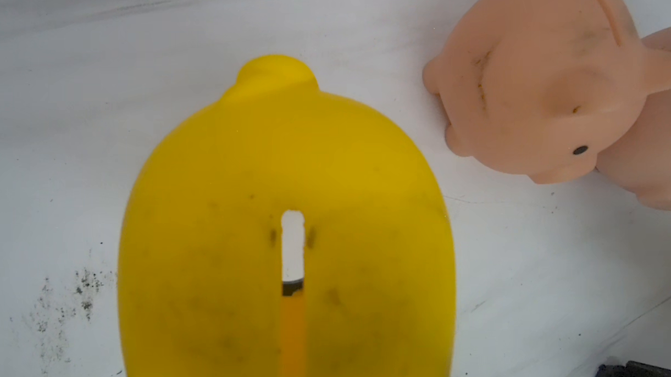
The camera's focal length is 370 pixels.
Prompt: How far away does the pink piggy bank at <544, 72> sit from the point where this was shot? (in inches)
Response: approx. 7.4 in

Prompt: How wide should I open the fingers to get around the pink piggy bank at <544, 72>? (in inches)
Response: approx. 4.1 in

